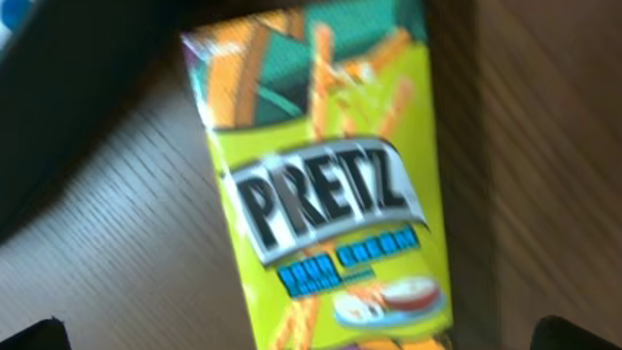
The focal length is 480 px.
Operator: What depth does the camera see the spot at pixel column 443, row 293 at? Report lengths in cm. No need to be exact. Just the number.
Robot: 17
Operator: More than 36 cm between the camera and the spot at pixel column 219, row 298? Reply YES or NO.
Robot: NO
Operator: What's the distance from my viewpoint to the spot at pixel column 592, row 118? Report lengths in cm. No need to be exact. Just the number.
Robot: 17
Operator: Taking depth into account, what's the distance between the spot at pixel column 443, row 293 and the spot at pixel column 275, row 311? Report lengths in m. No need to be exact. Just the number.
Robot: 0.06
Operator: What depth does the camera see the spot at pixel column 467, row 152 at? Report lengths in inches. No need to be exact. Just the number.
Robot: 7
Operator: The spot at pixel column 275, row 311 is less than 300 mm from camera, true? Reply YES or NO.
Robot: YES
